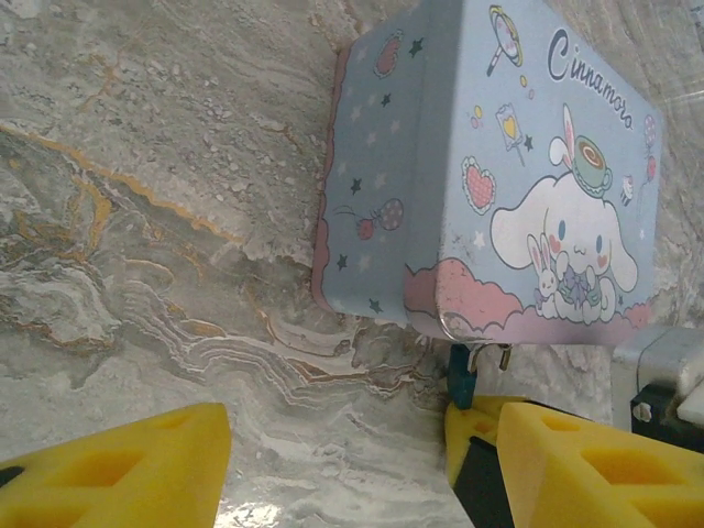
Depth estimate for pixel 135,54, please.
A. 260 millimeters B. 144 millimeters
B. 144 millimeters
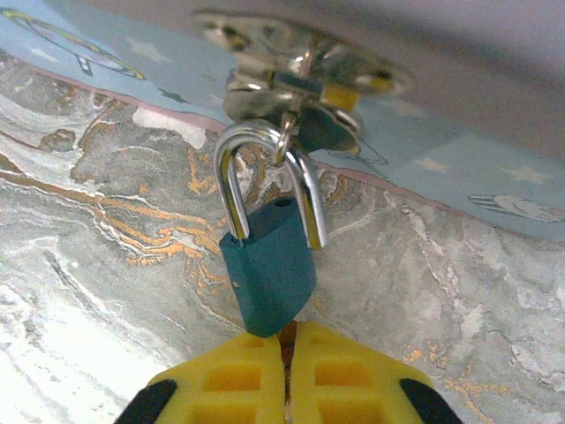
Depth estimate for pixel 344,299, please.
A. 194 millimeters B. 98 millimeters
B. 98 millimeters
